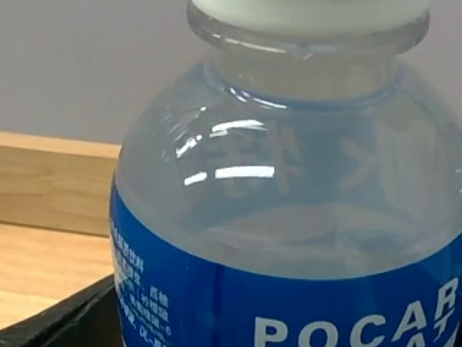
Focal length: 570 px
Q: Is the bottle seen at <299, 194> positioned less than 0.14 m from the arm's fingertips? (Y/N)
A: Y
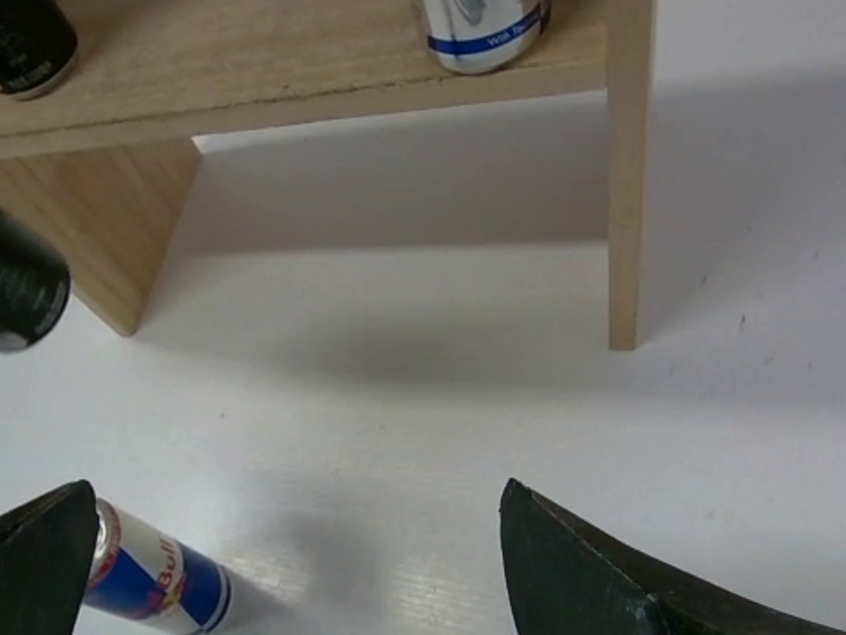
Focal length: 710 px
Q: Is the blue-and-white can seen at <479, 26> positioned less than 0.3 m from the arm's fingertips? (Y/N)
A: Y
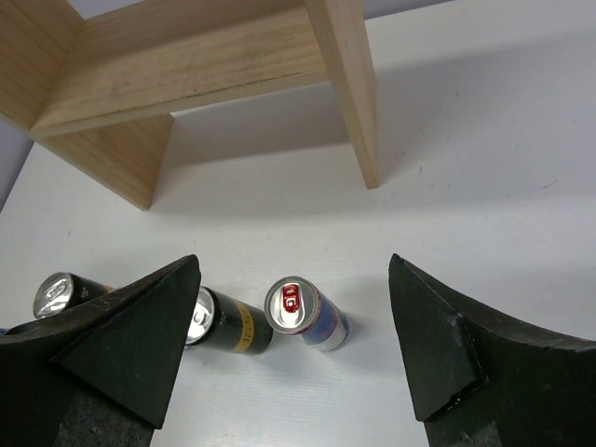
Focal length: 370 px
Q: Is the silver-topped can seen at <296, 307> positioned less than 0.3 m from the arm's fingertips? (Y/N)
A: Y
